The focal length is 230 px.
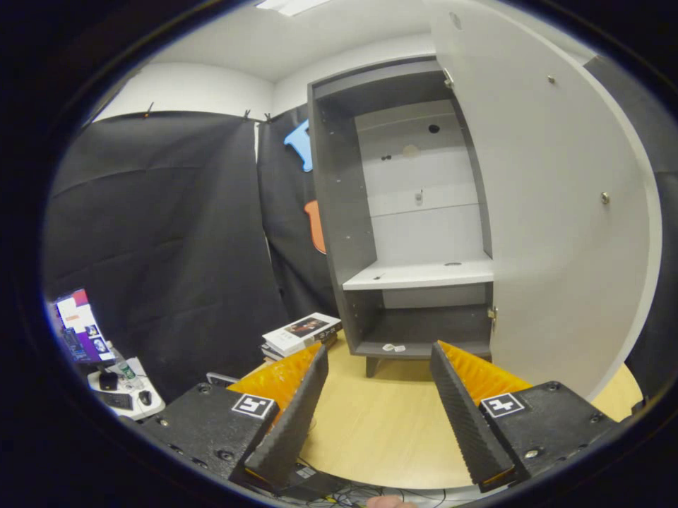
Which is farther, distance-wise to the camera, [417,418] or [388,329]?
[388,329]

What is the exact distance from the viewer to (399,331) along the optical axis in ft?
1.799

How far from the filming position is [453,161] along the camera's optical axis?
525 millimetres

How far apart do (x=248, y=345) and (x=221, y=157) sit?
3.211ft

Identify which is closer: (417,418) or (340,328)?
(417,418)

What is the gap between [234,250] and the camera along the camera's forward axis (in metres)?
0.935

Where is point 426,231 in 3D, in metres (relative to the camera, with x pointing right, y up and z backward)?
(0.242, 0.072, -0.595)

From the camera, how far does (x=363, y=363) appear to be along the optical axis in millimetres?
590

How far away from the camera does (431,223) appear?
1.919ft

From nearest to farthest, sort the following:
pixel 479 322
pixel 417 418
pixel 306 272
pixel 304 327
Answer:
pixel 417 418
pixel 479 322
pixel 304 327
pixel 306 272

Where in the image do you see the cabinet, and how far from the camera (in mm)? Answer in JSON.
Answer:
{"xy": [340, 212], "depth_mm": 514}

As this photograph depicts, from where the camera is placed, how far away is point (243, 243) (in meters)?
0.974

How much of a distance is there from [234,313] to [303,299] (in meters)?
0.342

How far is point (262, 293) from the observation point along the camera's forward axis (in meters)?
1.024

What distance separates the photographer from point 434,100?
50.7 cm

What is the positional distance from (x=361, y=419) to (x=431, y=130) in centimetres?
87.0

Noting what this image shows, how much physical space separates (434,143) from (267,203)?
2.653ft

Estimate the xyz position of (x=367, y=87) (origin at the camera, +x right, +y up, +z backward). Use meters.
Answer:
(0.047, 0.486, -0.429)
